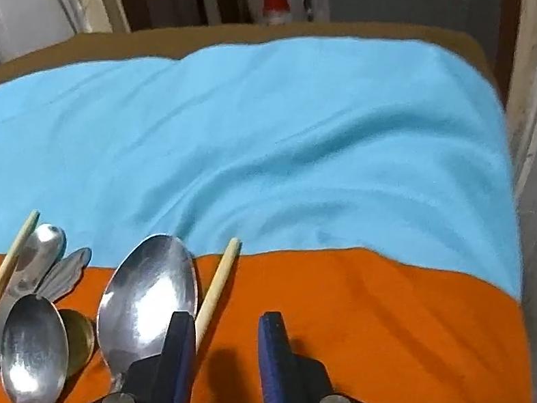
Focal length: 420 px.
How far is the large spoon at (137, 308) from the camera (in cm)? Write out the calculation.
Physical size ≈ 5.1 cm
Opposite edges: (99, 349), (190, 254)
Size in the image = sqrt((190 - 99)^2 + (349 - 254)^2) = 132 px
Depth = focal length * physical size / size in the image = 420 * 5.1 / 132 = 16.2 cm
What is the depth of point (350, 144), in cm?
18.5
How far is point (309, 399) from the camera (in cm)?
8.4
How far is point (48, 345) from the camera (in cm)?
14.0
